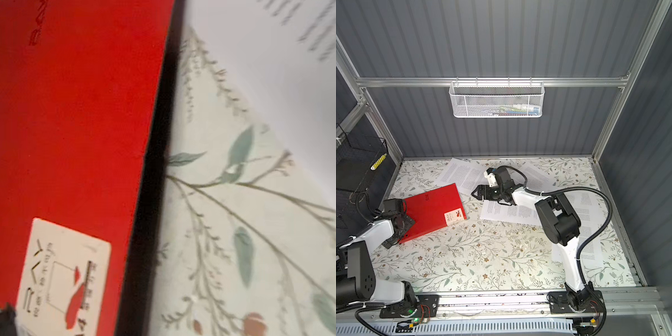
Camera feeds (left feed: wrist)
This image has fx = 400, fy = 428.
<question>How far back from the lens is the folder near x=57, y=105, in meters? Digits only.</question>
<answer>0.275</answer>
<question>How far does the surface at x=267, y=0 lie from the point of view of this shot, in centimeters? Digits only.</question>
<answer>17.6</answer>
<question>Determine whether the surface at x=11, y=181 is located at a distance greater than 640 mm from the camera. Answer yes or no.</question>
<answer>No</answer>
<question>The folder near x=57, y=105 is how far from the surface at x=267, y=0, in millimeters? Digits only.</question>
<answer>160</answer>
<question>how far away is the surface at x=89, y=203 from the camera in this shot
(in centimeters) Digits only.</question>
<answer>23.1</answer>
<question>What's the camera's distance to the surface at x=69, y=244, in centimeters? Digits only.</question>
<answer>23.8</answer>
